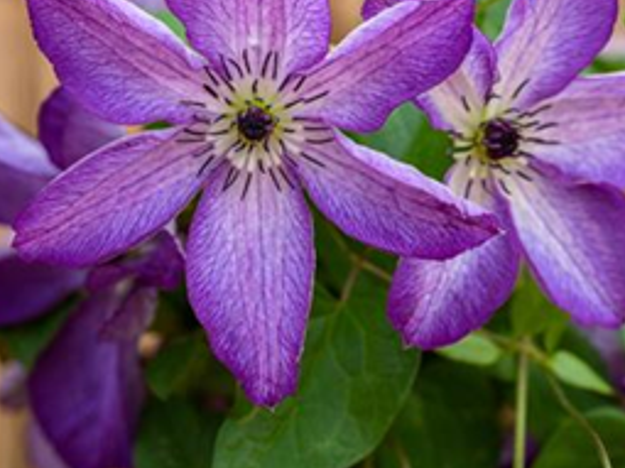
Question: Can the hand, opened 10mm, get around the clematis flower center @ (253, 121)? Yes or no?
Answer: no

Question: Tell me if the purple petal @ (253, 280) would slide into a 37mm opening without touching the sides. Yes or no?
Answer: yes

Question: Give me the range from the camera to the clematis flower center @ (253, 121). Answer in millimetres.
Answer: 464

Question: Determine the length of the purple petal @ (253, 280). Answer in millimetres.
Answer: 40

